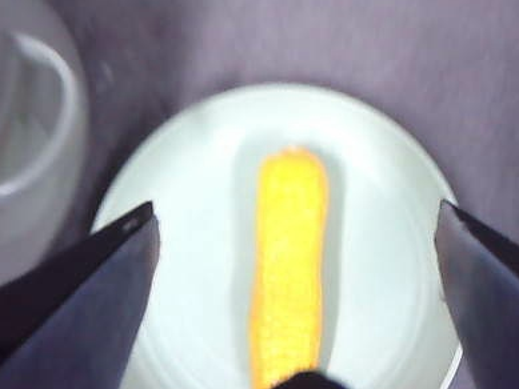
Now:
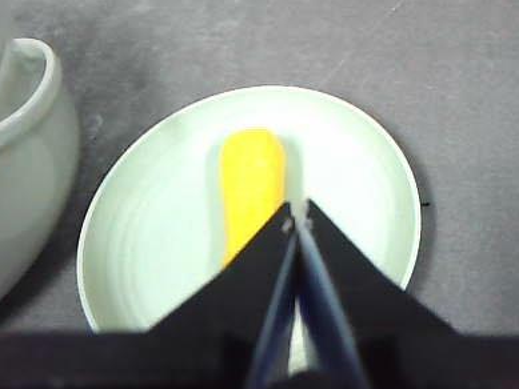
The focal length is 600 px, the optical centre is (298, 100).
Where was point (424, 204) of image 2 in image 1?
hidden
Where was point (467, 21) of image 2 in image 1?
out of view
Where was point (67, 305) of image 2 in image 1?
hidden
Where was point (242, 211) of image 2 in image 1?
[279, 271]
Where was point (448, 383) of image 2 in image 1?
on the gripper
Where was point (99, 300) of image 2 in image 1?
hidden
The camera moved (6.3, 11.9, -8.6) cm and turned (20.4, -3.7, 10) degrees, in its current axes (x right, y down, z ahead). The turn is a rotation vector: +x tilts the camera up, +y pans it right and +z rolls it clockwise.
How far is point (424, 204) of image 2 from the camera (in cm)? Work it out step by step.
In image 1: hidden, so can't triangulate
Depth ≈ 36.4 cm
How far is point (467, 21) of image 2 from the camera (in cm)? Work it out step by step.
In image 1: out of view, so can't triangulate
Depth ≈ 45.5 cm
